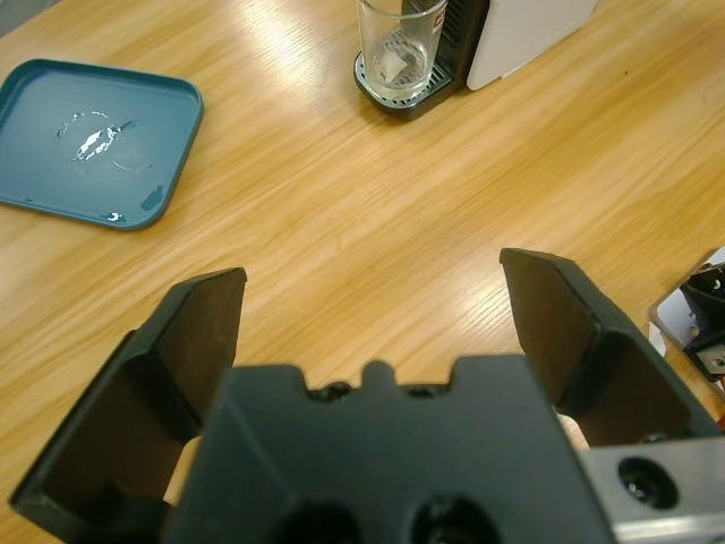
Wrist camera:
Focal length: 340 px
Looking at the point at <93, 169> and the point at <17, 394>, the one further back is the point at <93, 169>.
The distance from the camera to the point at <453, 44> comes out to 30 cm.
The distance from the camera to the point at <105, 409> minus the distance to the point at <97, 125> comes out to -28 cm.
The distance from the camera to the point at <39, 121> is 35 cm.
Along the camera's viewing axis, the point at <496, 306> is 31 cm out.
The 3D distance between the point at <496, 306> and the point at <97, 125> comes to 44 cm.
